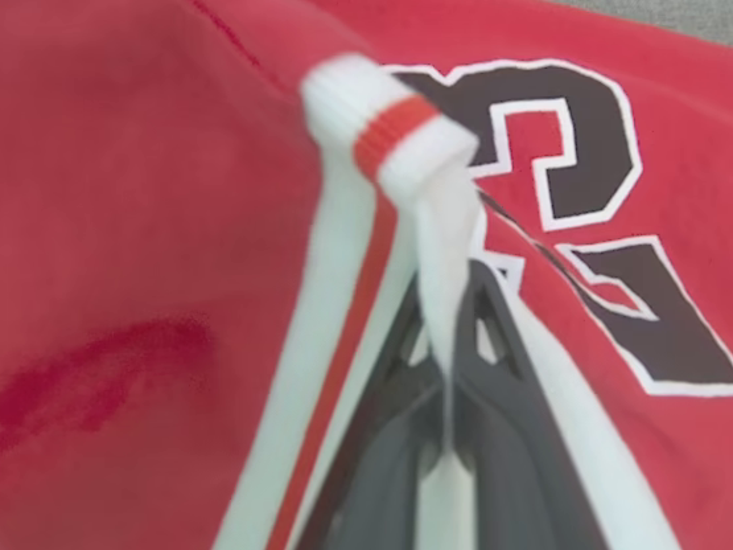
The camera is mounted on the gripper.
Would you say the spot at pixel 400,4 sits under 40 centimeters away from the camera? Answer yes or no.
yes
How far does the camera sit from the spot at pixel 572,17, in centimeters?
Approximately 18 centimeters.
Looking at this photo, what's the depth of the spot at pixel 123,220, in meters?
It's roughly 0.15 meters from the lens.
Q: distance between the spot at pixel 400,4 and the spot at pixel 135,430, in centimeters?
It's about 13 centimeters.
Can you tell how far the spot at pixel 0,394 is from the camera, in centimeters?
15 centimeters from the camera.
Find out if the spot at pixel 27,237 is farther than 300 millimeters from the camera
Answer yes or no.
no
